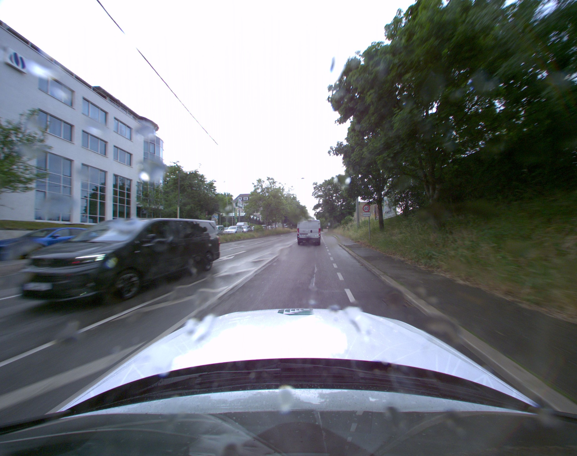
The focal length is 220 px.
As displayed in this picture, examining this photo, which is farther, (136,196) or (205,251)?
(136,196)

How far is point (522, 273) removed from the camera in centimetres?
433

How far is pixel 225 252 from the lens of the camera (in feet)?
42.9

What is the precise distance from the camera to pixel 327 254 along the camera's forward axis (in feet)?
38.8

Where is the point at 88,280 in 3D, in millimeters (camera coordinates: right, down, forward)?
(-3942, 1034, 4175)

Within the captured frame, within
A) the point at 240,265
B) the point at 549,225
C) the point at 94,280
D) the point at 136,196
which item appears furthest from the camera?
the point at 136,196

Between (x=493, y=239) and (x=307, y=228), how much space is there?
12.9m

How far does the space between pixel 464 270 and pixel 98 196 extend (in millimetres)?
31669

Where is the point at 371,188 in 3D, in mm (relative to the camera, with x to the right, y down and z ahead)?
(7624, -3697, 20854)

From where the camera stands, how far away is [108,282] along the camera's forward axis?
14.2ft

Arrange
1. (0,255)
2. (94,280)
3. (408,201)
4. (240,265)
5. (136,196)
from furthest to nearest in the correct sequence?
(136,196), (408,201), (0,255), (240,265), (94,280)

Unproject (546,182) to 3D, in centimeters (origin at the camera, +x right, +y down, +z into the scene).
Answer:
(752, -131, 640)

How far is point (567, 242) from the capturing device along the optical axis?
14.9ft

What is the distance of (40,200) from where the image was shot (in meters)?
18.5

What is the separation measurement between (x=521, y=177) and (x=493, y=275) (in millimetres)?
5893

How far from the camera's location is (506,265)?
452 cm

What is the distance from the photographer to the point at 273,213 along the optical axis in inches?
1625

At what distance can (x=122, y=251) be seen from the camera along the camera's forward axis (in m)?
4.56

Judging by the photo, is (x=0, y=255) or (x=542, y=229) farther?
(x=0, y=255)

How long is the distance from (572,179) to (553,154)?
3.88 feet

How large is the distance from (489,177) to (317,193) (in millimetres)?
53424

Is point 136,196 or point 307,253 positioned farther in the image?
point 136,196

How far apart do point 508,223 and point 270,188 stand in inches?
1475
